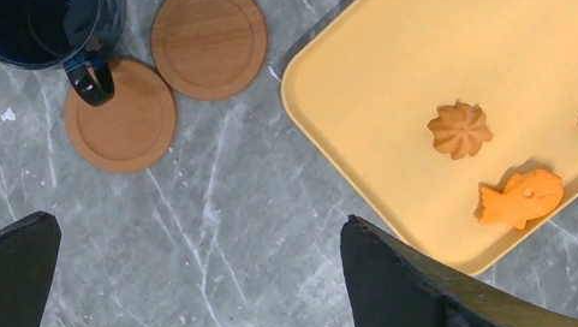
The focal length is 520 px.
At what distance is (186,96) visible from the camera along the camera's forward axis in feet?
1.324

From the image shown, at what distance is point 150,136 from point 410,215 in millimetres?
214

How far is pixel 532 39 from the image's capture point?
0.412 meters

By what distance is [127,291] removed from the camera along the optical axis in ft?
1.394

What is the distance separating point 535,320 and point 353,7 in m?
0.345

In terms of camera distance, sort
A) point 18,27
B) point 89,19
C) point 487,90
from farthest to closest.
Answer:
point 487,90
point 89,19
point 18,27

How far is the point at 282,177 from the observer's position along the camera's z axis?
0.418 meters

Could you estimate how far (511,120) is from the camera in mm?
420

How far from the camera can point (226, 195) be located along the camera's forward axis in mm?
418

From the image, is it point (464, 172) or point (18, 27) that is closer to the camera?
point (18, 27)

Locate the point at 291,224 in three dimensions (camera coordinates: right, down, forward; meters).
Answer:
(0.000, 0.049, 0.424)

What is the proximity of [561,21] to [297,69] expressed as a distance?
0.197 m

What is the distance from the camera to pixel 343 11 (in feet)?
1.282

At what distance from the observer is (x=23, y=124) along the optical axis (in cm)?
39.9

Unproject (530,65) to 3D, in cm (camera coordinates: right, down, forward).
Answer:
(17.8, -7.3, 41.5)

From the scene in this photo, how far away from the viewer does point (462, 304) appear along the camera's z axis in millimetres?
87

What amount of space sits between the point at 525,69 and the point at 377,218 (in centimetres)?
15.7

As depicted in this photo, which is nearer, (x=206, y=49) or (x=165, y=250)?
(x=206, y=49)

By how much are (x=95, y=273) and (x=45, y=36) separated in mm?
198

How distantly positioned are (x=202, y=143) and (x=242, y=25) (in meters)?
0.096

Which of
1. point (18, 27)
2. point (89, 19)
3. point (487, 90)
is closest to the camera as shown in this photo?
point (18, 27)

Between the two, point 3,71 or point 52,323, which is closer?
point 3,71

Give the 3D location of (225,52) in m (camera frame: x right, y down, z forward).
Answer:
(-0.050, -0.085, 0.395)
